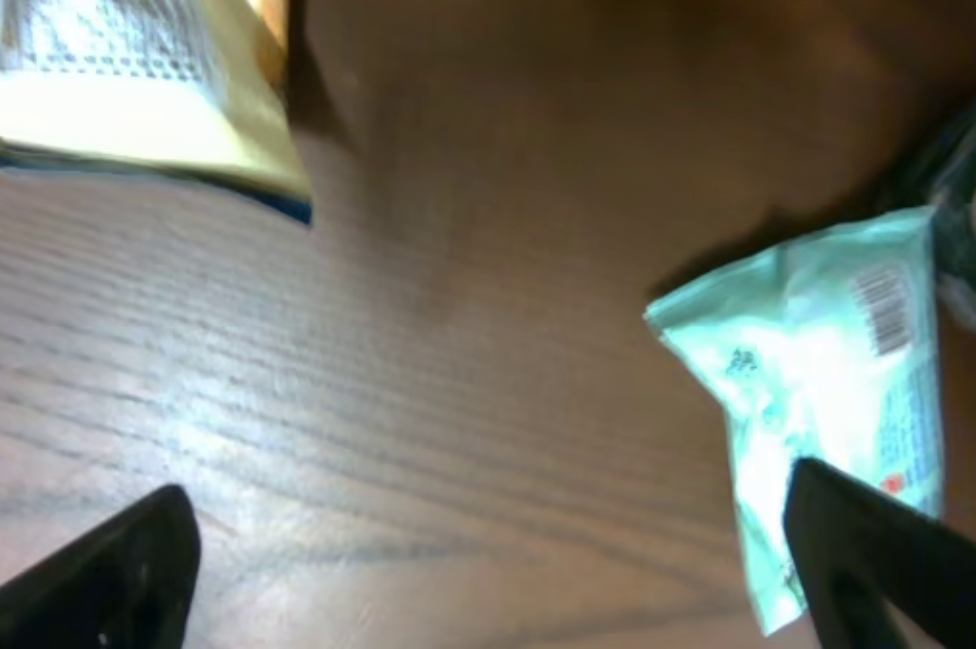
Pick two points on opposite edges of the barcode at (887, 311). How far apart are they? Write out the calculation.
Physical size ≈ 2.5 cm
Edges: (873, 268), (900, 349)
Size in pixels = √((900 − 873)² + (349 − 268)²) = 85 px
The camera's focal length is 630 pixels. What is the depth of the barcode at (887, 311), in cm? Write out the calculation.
Distance from the camera = focal length × physical size ÷ size in pixels = 630 × 2.5 ÷ 85 = 18.5 cm
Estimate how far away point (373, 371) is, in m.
0.18
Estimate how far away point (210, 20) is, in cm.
12.6
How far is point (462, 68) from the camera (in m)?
0.16
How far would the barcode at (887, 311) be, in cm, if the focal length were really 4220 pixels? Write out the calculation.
Distance from the camera = focal length × physical size ÷ size in pixels = 4220 × 2.5 ÷ 85 = 124.1 cm
